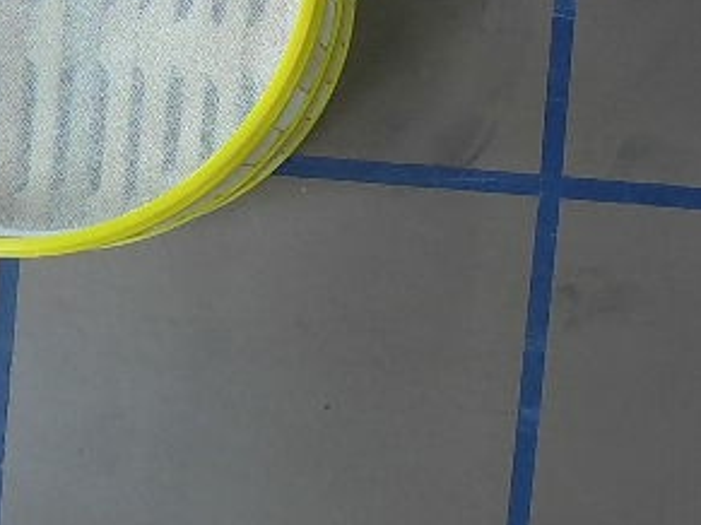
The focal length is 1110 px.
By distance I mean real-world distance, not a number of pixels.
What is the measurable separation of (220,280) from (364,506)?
0.123 metres

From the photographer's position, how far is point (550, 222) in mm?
499

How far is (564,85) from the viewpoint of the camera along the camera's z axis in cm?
49.2

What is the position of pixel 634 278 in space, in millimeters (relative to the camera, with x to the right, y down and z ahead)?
(128, 7, 499)

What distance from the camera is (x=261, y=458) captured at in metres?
0.521

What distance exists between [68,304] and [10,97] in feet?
0.409

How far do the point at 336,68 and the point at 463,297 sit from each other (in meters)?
0.120

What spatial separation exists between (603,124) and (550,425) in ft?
0.455

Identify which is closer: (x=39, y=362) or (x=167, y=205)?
(x=167, y=205)

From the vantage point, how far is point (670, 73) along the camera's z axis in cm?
48.8

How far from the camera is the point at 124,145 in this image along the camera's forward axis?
1.395 feet

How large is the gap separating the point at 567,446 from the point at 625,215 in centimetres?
10.8

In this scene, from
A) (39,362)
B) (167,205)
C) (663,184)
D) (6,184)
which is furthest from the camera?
(39,362)

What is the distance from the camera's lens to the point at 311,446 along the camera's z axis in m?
0.519

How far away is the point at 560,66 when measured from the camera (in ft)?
1.611

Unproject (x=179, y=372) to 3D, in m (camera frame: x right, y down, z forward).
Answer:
(-0.078, 0.050, 0.520)

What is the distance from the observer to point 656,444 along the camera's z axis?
50.6cm

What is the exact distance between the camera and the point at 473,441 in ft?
1.681

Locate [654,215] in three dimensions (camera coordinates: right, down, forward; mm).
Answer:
(136, -21, 495)

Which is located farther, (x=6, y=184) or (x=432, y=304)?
(x=432, y=304)

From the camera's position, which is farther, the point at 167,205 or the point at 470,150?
the point at 470,150

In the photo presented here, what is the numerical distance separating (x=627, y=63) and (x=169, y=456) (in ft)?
0.903

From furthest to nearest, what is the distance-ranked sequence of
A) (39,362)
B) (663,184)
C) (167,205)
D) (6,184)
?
(39,362)
(663,184)
(6,184)
(167,205)
